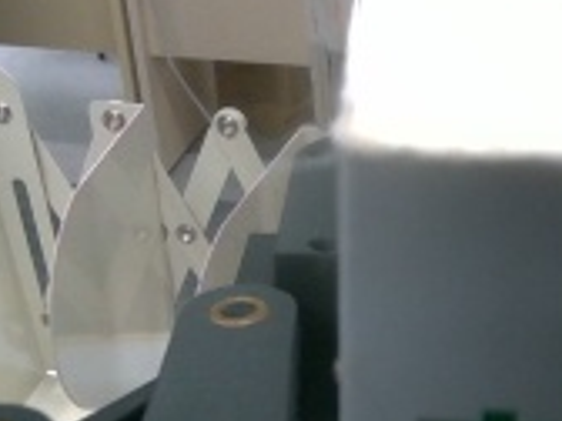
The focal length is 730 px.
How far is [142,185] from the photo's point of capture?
0.301 m

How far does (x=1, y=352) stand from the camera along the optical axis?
13.94 inches

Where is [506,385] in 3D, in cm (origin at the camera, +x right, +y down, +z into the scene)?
(1.6, 1.3, 5.2)

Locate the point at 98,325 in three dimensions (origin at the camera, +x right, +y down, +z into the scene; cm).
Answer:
(-6.5, 4.1, 27.6)

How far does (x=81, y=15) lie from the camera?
1.590 m

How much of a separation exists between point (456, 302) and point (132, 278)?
0.266 metres

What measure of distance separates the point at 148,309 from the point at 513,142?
29.2 centimetres

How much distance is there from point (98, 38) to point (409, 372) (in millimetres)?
1659

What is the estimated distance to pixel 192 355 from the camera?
0.222 feet

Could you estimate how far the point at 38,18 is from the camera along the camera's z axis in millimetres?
1621

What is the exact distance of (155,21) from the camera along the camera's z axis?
1564 millimetres

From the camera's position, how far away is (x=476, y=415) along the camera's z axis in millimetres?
53

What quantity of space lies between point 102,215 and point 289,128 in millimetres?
1748

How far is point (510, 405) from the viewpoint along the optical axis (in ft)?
0.172

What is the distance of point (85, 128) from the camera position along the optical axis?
81.46 inches

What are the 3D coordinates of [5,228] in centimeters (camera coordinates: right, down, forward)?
(-12.1, 0.7, 33.9)
